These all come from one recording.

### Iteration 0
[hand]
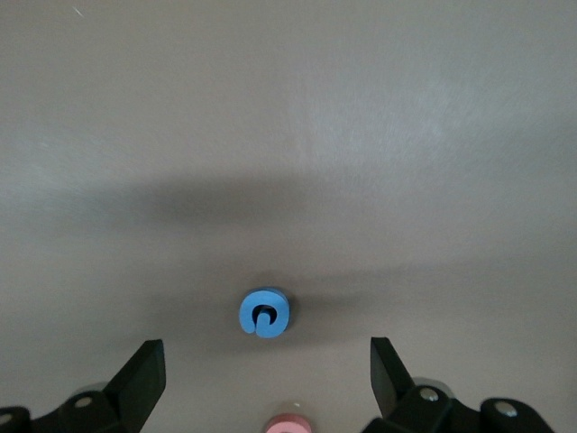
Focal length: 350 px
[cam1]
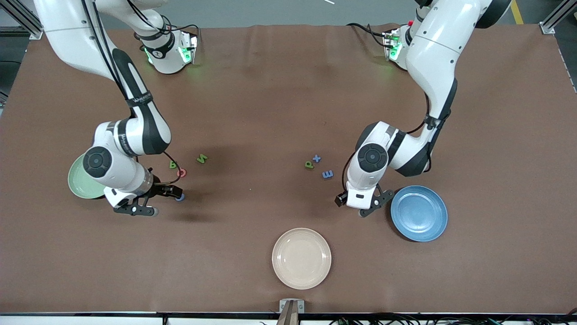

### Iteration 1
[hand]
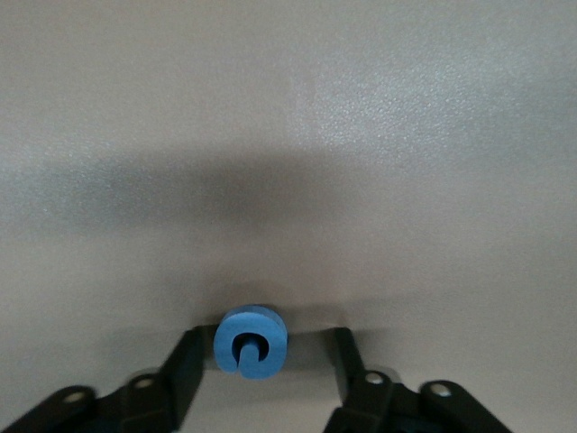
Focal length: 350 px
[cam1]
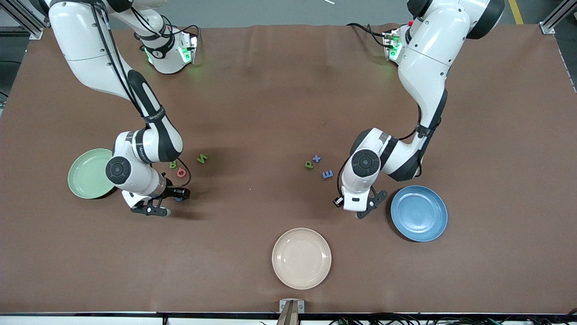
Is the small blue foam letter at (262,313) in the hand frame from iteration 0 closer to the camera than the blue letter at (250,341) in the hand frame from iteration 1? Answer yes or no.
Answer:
no
